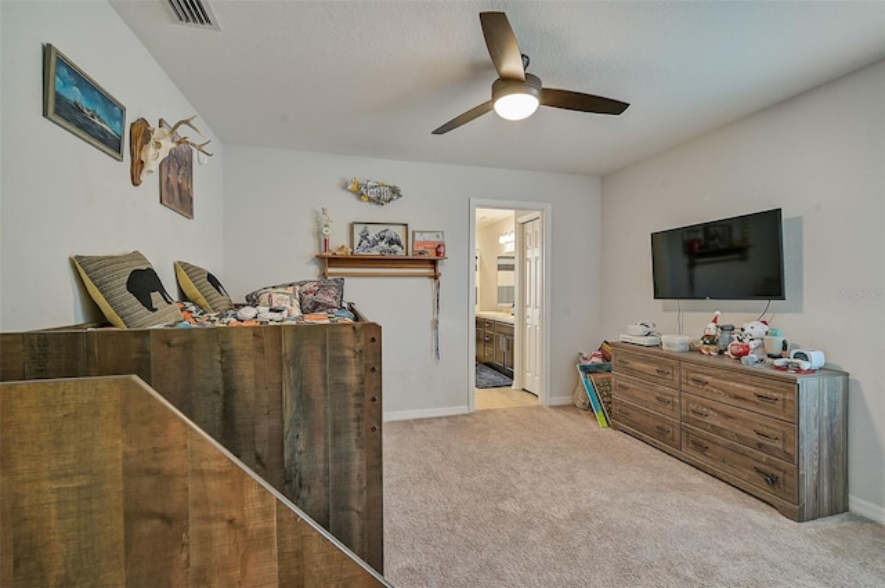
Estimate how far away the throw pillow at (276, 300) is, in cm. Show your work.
Edges: (246, 301), (300, 301)
Physical size ≈ 35.7 cm
Apparent size = 300 - 246 = 54 px
Focal length ≈ 400 px
Depth = focal length * physical size / apparent size = 400 * 35.7 / 54 = 264.4 cm
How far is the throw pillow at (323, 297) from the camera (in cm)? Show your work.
Edges: (298, 295), (344, 295)
Physical size ≈ 32.5 cm
Apparent size = 344 - 298 = 46 px
Depth = focal length * physical size / apparent size = 400 * 32.5 / 46 = 282.6 cm
